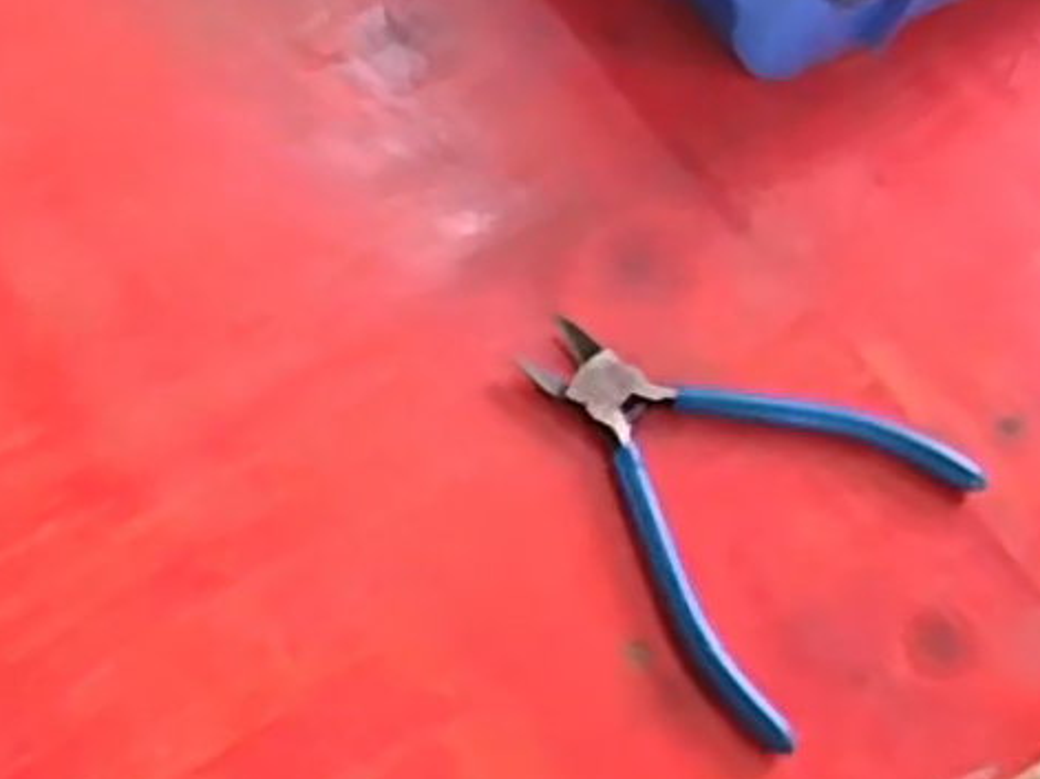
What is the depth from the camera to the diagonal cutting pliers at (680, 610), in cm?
50.0
